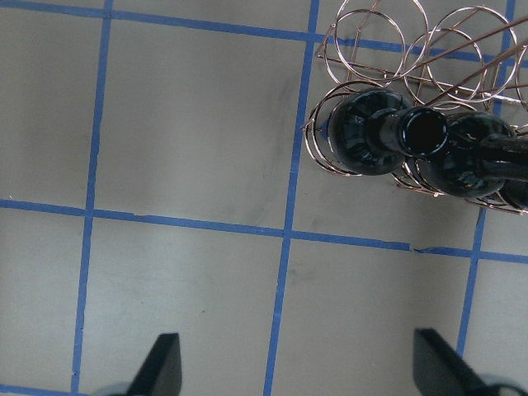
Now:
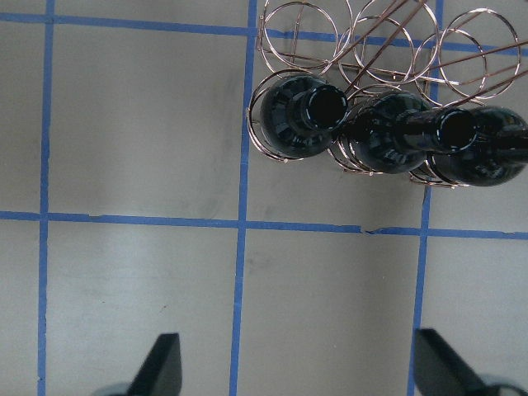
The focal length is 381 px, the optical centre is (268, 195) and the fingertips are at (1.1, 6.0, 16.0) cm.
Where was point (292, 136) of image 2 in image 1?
[363, 152]
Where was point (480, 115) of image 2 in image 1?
out of view
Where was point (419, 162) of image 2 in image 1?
[494, 189]
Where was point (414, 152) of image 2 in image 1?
[493, 179]
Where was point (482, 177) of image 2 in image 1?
out of view
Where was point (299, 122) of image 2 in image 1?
[376, 140]
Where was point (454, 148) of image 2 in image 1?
out of view
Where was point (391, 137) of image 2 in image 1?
[474, 161]
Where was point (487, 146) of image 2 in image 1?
out of view
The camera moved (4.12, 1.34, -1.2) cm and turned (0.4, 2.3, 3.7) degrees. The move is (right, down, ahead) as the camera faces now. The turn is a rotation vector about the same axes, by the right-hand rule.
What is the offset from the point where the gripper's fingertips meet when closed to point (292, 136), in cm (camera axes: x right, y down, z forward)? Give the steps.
In image 1: (363, 152)
Lens distortion: small
Corrected for the turn = (363, 152) rotated by (-0.4, -2.3, -3.7) degrees = (344, 150)
Shift in x = 344 − 292 = 52 px
Pixels from centre = 344 − 268 = 76 px
Depth = (focal length × move right − pixels from centre × move ahead) ÷ shift = (381 × 4.12 − 76 × (-1.2)) ÷ 52 = (1569.72 − (-91.2)) ÷ 52 = 1660.92 ÷ 52 = 31.9 cm
Right of the camera = (x − centre x) × depth ÷ focal length = (292 − 268) × 31.9 ÷ 381 = 2.0 cm
Down from the camera = (y − centre y) × depth ÷ focal length = (136 − 195) × 31.9 ÷ 381 = -4.9 cm
From the fingertips = (right, down, depth) − fingertips = (2.0, -4.9, 31.9) − (1.1, 6.0, 16.0) = (0.9, -10.9, 15.9) cm
Between the fingers? no
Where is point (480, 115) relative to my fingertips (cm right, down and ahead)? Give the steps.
In image 1: out of view, so can't triangulate
Depth by eye ≈ 32.3 cm
Right of the camera = (x − centre x) × depth ÷ focal length = (480 − 268) × 32.3 ÷ 381 = 18.0 cm
Down from the camera = (y − centre y) × depth ÷ focal length = (115 − 195) × 32.3 ÷ 381 = -6.8 cm
From the fingertips = (right, down, depth) − fingertips = (18.0, -6.8, 32.3) − (1.1, 6.0, 16.0) = (16.9, -12.8, 16.3) cm
Between the fingers? no
